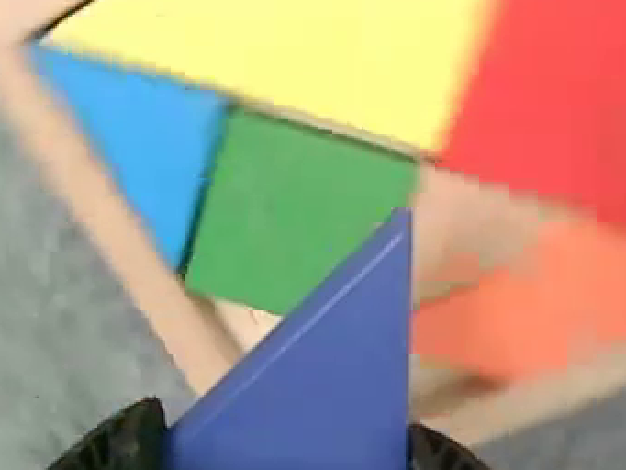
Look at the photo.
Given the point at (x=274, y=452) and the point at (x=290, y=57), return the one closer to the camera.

point at (x=274, y=452)

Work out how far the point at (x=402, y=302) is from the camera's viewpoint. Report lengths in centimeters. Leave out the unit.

11.9

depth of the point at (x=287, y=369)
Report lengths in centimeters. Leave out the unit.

11.9

